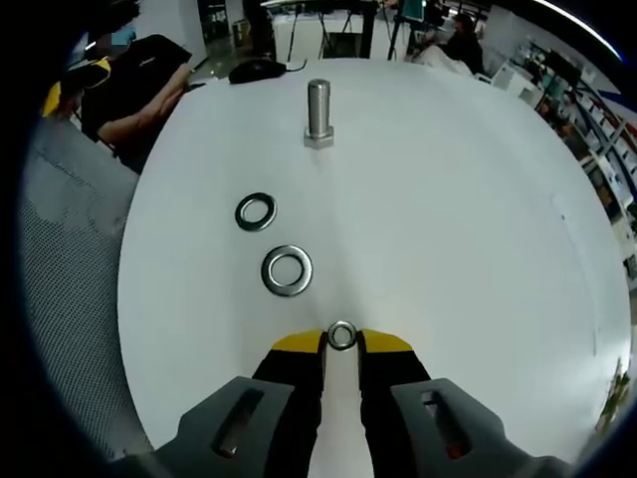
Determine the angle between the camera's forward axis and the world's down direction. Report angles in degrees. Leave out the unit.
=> 25
